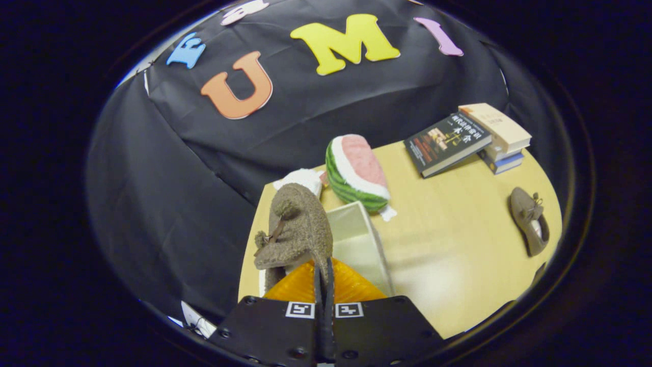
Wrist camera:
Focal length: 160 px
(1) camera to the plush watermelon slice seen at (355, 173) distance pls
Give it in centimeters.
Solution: I'd say 37.4 centimeters.
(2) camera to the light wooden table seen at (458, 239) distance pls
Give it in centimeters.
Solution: I'd say 26.5 centimeters.
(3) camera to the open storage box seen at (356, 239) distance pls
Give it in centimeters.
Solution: I'd say 36.6 centimeters.
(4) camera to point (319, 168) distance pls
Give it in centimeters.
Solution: I'd say 71.7 centimeters.
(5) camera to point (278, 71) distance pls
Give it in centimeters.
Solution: I'd say 46.9 centimeters.
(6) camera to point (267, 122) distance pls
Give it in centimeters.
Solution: I'd say 64.0 centimeters.
